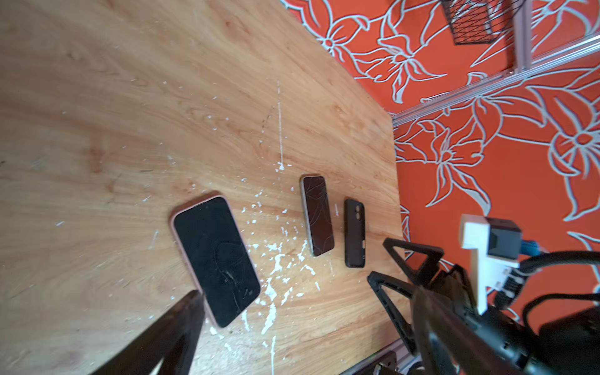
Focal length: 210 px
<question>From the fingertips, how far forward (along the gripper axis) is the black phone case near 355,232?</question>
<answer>Approx. 13.6 in.</answer>
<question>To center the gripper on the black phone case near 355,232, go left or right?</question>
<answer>For the black phone case near 355,232, it's right.</answer>
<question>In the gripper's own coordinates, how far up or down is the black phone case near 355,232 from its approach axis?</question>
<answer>It's 9.9 in down.</answer>
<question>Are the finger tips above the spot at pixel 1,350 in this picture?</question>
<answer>Yes.</answer>
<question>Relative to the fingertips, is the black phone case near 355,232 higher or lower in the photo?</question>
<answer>The black phone case near 355,232 is higher in the photo.</answer>
